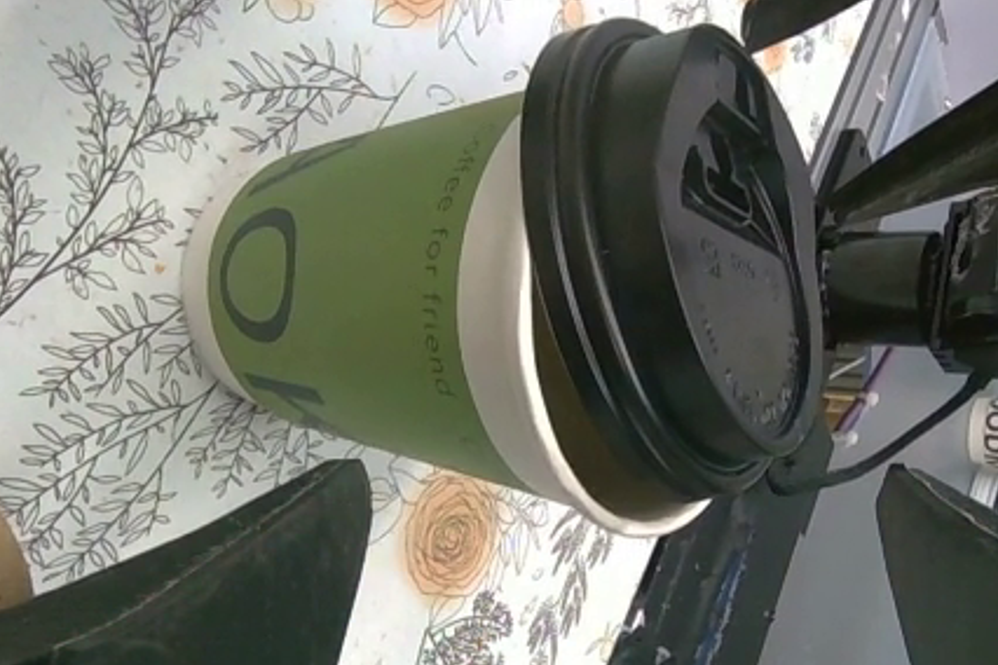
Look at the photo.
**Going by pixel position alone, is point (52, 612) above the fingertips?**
no

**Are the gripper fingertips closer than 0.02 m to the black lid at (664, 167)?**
no

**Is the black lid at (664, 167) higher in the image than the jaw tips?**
yes

